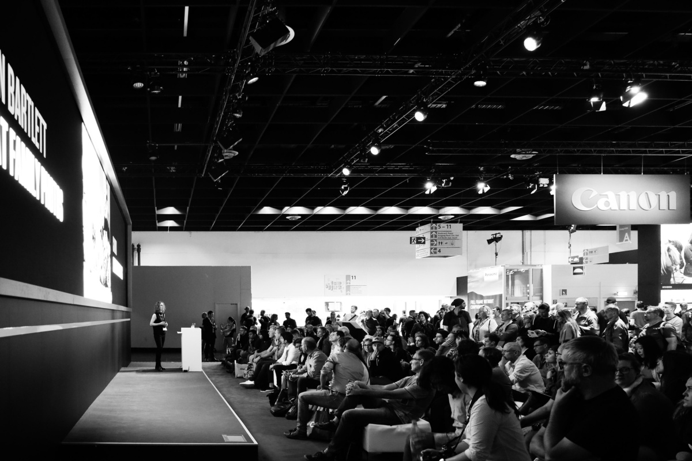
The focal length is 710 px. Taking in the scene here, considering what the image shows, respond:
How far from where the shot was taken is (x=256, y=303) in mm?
26562

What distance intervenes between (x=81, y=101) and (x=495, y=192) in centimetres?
1428

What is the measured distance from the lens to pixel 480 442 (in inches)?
131

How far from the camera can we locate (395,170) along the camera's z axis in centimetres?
1556

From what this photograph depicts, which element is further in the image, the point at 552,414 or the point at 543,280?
the point at 543,280

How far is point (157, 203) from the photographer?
65.7 feet

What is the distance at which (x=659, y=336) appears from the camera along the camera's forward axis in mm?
8555

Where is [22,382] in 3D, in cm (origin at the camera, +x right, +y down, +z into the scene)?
(-172, 81, 380)

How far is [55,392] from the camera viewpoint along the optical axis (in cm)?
500

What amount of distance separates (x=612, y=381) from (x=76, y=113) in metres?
5.41

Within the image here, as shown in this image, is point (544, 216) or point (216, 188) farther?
point (544, 216)

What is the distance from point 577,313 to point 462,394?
28.7 feet

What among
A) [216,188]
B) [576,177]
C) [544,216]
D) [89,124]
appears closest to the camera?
[89,124]

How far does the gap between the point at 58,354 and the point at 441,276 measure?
23540 millimetres

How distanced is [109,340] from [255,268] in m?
16.4

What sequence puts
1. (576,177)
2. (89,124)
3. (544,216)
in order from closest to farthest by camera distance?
(89,124), (576,177), (544,216)

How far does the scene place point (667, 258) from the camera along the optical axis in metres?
15.8

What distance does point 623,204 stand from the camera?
10.8 metres

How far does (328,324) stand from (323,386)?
8222 mm

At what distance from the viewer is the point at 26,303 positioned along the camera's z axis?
3.83 meters

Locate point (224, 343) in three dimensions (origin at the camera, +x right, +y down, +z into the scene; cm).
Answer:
(-374, 347, 2194)

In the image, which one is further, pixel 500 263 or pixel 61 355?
pixel 500 263

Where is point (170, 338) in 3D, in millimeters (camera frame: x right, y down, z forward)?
(-5396, 3323, 21891)
